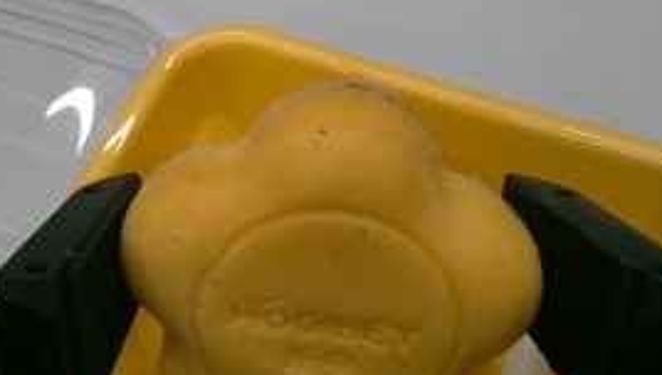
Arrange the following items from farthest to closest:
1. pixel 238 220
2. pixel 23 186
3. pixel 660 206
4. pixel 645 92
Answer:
pixel 645 92 → pixel 23 186 → pixel 660 206 → pixel 238 220

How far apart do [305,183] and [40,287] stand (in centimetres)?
3.4

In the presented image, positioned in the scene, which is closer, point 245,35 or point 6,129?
point 245,35

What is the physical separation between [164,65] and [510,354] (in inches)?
3.93

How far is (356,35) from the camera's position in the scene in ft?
0.555

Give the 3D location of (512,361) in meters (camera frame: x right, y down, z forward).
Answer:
(0.039, 0.038, 0.122)

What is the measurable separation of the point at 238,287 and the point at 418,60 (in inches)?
4.66

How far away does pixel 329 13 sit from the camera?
173 millimetres

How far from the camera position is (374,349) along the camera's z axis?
68mm

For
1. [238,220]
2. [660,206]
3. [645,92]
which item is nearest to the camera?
[238,220]

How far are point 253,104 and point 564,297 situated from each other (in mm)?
82

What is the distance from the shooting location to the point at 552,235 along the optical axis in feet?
0.273

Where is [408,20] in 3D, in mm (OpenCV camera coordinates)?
(24, -53, 173)

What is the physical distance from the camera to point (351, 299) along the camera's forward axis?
0.067 meters

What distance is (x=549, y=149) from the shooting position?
0.379ft

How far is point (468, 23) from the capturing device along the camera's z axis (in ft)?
0.567

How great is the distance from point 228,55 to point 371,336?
0.079m

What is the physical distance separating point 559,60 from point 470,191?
11.4 cm

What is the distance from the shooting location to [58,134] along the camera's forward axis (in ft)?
0.491

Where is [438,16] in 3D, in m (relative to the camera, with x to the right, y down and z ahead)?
(0.033, -0.054, 0.174)

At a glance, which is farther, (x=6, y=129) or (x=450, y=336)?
(x=6, y=129)

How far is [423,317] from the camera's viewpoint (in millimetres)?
67

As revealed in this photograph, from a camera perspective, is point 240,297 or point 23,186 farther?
point 23,186
